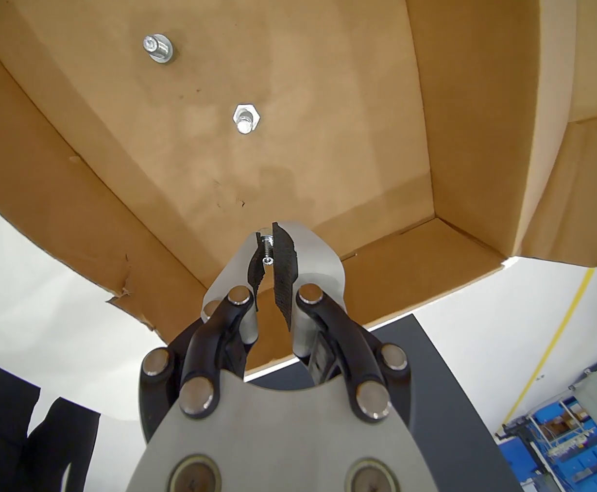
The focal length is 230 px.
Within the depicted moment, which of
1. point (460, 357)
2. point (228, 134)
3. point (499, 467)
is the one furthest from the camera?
point (460, 357)

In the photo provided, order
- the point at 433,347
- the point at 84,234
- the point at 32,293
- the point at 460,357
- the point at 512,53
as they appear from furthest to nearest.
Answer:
1. the point at 460,357
2. the point at 433,347
3. the point at 32,293
4. the point at 84,234
5. the point at 512,53

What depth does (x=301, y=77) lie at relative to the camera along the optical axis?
0.411 feet

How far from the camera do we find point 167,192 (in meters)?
0.149

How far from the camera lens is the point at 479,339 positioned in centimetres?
194.4

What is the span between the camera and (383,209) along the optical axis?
185 mm

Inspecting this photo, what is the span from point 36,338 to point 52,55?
0.261 meters

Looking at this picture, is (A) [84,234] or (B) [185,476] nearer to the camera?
(B) [185,476]

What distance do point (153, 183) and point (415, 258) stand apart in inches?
7.49

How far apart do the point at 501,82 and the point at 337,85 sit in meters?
0.079

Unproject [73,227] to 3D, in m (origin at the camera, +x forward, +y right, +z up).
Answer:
(0.107, -0.112, 0.009)

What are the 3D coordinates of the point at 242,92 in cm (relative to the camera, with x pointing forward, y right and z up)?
(12.5, -3.2, 8.6)

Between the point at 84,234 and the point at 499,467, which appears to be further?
the point at 499,467

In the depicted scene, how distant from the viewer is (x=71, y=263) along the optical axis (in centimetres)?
10.0

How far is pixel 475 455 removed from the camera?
54.2cm

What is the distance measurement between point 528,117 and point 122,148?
0.208 m

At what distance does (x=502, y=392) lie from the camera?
9.823ft

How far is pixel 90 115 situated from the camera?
0.116m

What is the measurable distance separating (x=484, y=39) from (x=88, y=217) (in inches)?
8.22

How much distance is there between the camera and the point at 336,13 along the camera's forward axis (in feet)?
0.364

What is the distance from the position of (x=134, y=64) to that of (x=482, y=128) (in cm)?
18.3

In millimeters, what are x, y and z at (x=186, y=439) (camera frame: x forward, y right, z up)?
(52, -26, -44)

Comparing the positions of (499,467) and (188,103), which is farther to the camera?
(499,467)
